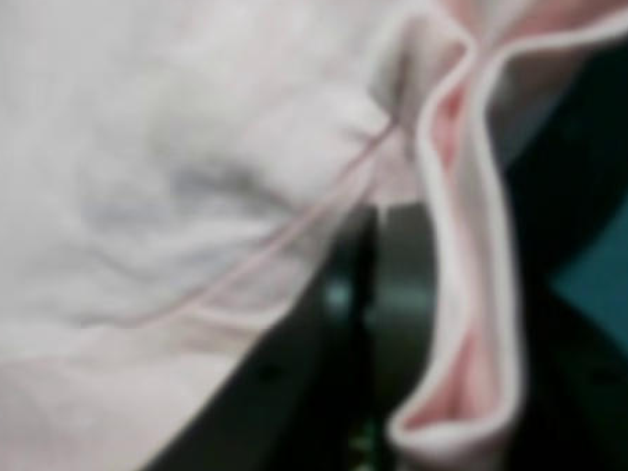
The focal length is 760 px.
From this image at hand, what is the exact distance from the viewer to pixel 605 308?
106 mm

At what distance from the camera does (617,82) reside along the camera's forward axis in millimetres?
101

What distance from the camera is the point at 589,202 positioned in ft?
0.350

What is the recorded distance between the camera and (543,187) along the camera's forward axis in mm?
108
